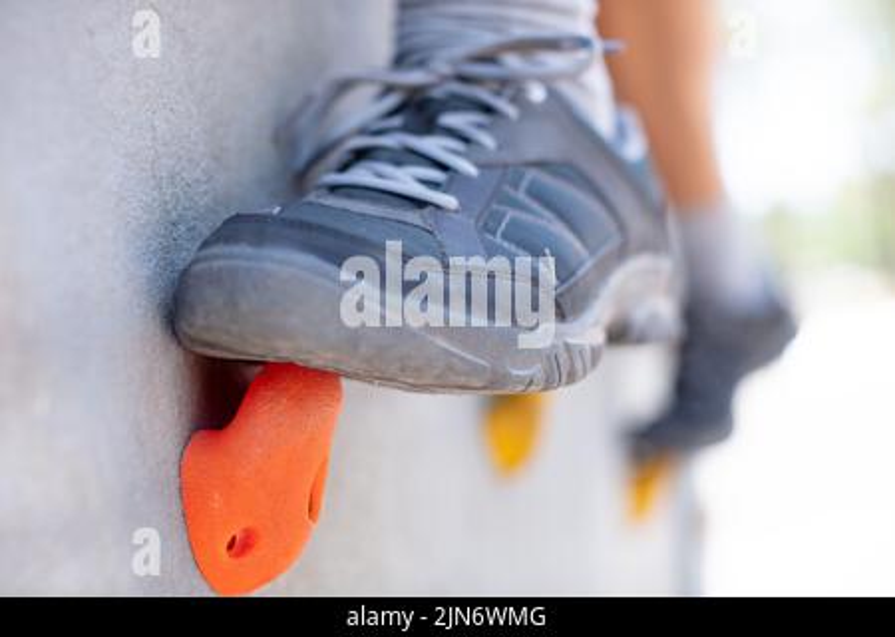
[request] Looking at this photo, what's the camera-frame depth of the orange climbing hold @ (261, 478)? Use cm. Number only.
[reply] 83.2
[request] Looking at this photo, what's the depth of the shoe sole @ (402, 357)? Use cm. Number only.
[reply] 79.4
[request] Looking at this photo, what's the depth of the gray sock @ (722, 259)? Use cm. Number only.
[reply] 124.7
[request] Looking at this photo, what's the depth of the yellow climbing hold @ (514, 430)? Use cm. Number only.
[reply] 128.0
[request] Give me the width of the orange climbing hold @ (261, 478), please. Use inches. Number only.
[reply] 2.6
